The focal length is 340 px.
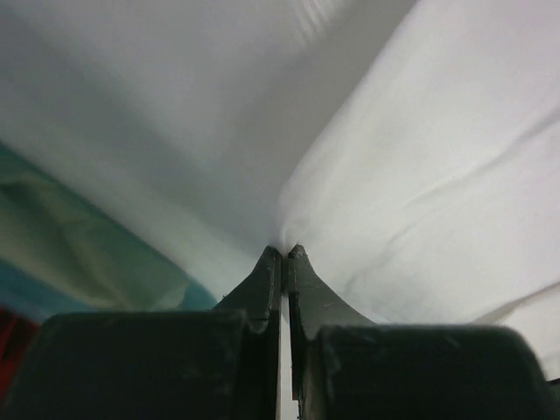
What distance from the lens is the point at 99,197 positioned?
7.19 inches

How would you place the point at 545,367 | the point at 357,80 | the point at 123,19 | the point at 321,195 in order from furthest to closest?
the point at 545,367 → the point at 321,195 → the point at 357,80 → the point at 123,19

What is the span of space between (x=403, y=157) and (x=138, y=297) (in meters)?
0.15

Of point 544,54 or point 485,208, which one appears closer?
point 544,54

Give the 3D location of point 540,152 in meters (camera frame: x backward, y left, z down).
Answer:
(-0.184, -0.139, -0.032)

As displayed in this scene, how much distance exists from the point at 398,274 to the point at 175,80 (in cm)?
18.4

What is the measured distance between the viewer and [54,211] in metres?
0.16

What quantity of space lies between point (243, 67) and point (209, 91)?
19 mm

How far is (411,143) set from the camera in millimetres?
176

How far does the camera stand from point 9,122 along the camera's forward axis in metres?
0.16

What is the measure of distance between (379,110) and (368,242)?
86 mm

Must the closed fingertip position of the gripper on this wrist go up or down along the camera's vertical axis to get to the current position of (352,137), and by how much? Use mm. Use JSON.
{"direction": "up", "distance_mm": 56}

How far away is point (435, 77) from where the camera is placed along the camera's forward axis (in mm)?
157

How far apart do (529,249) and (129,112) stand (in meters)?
0.26

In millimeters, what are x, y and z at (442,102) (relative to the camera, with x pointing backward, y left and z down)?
(-164, -76, -52)

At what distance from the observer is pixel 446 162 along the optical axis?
0.18 m

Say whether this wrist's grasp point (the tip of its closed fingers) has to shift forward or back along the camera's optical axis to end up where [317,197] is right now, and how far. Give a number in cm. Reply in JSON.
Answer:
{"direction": "forward", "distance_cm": 4.4}

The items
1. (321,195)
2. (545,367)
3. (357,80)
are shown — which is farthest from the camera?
(545,367)

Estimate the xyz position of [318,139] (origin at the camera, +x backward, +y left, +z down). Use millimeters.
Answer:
(-172, -17, -36)

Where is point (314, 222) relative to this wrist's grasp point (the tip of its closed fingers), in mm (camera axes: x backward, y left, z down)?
(-54, -17, -12)

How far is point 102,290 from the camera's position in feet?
0.53

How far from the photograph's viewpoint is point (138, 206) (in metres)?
0.19

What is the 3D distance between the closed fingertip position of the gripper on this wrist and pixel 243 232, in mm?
61

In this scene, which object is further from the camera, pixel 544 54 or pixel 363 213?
pixel 363 213

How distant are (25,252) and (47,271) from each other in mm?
11

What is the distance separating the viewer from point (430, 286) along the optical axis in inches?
9.68

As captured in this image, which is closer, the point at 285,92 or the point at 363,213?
the point at 285,92
